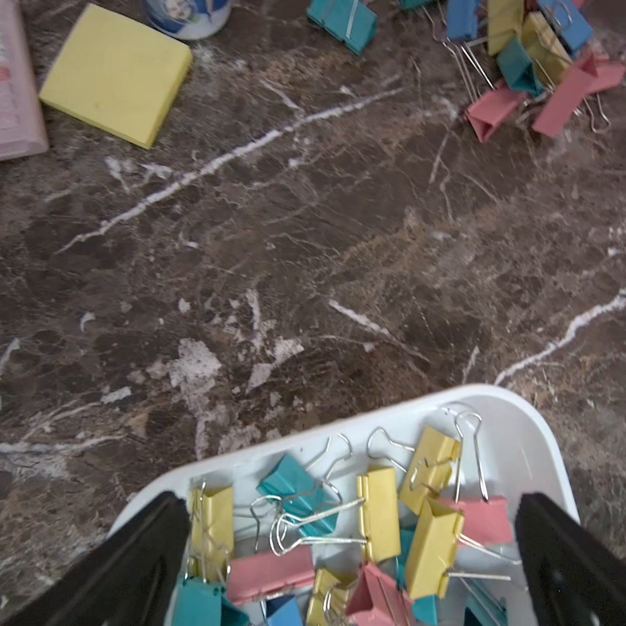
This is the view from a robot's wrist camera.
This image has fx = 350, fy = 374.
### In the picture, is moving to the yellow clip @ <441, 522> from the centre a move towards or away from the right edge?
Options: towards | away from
towards

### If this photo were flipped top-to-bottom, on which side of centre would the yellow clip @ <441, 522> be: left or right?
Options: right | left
right

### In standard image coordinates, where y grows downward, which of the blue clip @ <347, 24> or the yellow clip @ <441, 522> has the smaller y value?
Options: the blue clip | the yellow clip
the blue clip

